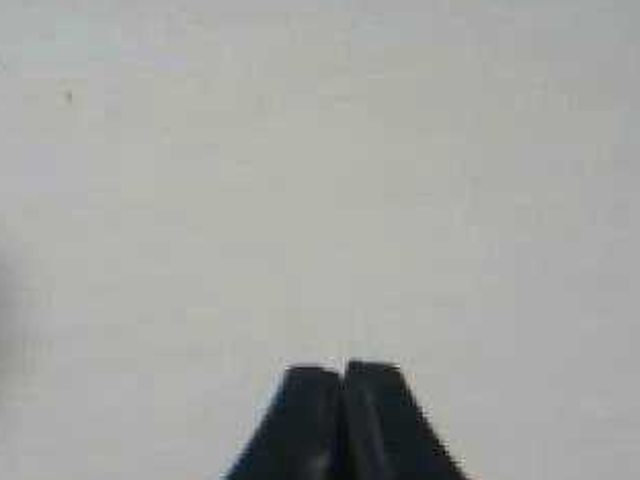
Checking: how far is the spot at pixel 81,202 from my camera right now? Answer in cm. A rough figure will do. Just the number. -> 45
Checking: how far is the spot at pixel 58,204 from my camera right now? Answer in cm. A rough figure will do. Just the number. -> 45
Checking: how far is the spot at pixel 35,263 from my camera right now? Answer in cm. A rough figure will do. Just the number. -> 42
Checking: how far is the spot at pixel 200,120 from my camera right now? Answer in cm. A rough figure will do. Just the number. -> 50
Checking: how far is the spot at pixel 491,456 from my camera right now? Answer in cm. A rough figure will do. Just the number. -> 34
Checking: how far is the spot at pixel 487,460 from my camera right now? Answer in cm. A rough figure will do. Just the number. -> 34
